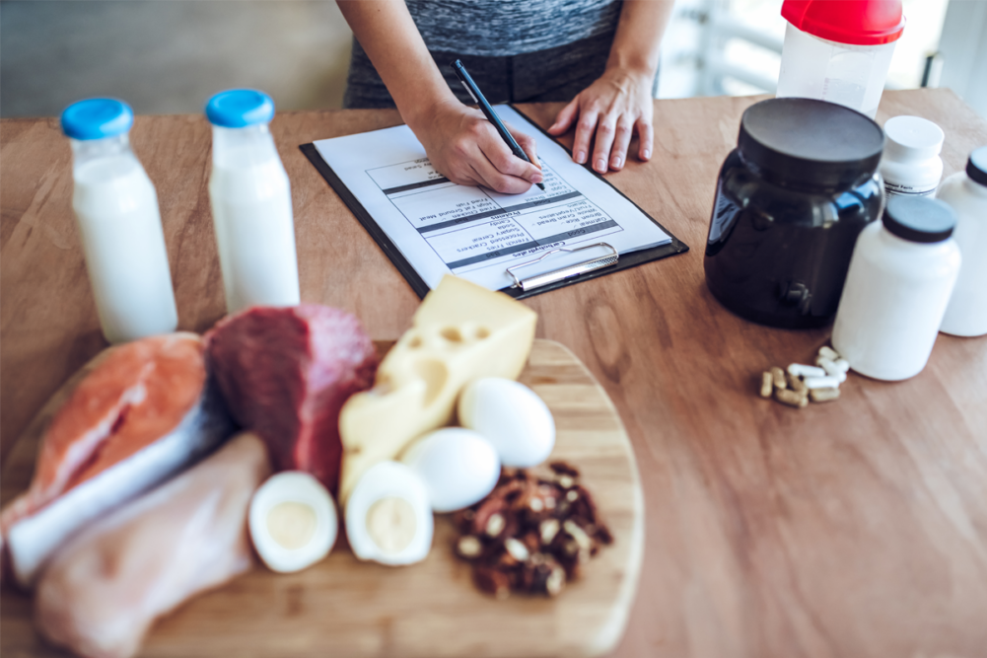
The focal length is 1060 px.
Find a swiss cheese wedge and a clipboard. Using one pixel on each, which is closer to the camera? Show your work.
Swiss cheese wedge: at (432, 371), depth: about 69.9 cm
Clipboard: at (525, 270), depth: about 89.2 cm
Comparison: 69.9 < 89.2
Closer: swiss cheese wedge
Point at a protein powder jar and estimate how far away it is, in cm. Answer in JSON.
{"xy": [792, 210], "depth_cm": 76.5}
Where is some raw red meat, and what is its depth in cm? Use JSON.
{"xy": [292, 380], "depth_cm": 67.9}
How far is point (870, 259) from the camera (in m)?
0.743
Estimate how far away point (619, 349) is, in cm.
82.8
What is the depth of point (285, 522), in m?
0.651
